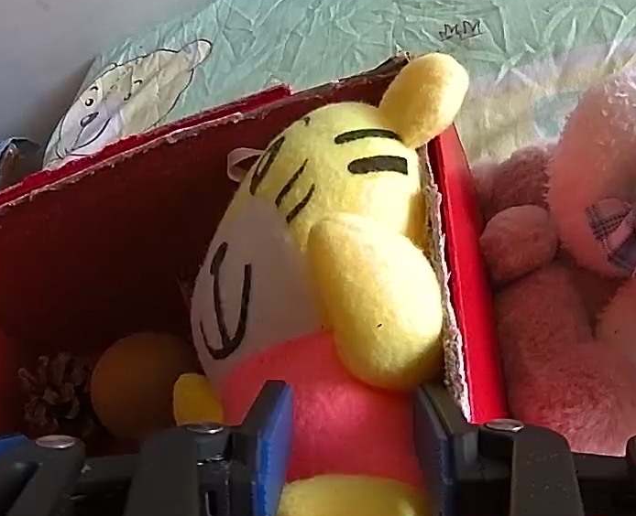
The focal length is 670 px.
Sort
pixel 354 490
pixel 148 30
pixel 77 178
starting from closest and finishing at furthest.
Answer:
pixel 354 490 → pixel 77 178 → pixel 148 30

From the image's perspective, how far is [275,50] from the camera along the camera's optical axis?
0.525 m

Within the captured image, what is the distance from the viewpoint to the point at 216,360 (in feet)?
0.709

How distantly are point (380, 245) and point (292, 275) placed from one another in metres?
0.035

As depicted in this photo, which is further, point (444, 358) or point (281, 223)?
point (281, 223)

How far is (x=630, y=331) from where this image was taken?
0.656 ft

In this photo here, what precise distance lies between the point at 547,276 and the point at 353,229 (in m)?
0.091

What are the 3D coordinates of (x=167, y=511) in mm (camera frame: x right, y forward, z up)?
(-17, 72, -29)

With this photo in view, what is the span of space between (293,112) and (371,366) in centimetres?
11.9

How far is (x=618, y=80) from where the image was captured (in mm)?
201

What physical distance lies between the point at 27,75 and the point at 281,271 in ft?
2.118

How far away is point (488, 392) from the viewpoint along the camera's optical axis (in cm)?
17.9

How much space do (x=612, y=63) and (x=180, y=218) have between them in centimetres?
26.5

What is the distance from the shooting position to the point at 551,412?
0.192 meters

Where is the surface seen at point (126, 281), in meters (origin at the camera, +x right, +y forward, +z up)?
(-0.095, 0.332, -0.012)

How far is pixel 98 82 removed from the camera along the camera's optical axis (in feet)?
2.023

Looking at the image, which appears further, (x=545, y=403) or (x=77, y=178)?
(x=77, y=178)

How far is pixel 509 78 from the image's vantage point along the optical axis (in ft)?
1.303

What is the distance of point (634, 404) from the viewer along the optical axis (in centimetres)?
18.9

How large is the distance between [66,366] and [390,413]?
0.793 ft

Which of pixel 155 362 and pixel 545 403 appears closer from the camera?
pixel 545 403

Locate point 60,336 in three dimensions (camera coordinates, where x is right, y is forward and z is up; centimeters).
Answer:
(-15.0, 38.0, -4.6)

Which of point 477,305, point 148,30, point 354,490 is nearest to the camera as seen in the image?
point 354,490
